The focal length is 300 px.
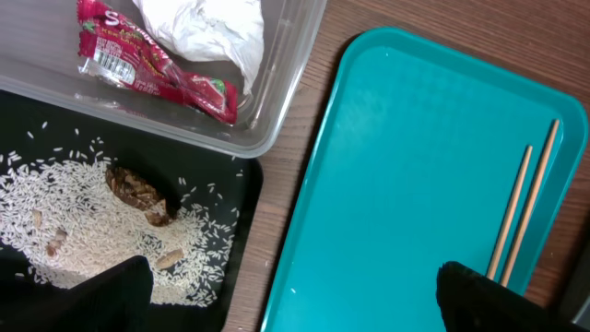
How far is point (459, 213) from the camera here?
1.125ft

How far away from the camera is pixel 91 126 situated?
0.867 ft

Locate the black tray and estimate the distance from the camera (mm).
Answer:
[241,188], 295 mm

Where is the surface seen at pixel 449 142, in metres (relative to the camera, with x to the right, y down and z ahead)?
(0.168, -0.027, 0.326)

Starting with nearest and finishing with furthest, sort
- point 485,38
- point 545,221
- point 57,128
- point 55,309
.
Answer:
point 55,309, point 57,128, point 485,38, point 545,221

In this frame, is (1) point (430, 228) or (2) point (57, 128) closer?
(2) point (57, 128)

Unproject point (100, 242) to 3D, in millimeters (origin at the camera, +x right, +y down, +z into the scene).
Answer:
(-185, 71, 281)

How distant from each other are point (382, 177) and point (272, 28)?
18.5 cm

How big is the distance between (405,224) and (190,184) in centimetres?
23.3

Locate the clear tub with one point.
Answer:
(276, 120)

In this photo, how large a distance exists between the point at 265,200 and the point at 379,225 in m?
0.128

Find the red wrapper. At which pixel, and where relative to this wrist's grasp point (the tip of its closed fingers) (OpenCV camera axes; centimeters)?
(158, 75), offset (-10.7, -10.5, 13.7)

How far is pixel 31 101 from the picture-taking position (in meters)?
0.254

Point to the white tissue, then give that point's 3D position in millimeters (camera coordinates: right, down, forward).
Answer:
(212,27), at (-68, -113, 241)

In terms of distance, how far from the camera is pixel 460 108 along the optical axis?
0.321 m

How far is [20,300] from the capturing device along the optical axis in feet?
0.918

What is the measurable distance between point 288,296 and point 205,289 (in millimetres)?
88

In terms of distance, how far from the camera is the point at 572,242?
0.381m

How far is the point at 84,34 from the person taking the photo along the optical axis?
22.3cm

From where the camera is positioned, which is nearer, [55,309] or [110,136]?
[55,309]

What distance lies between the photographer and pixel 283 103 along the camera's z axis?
191mm
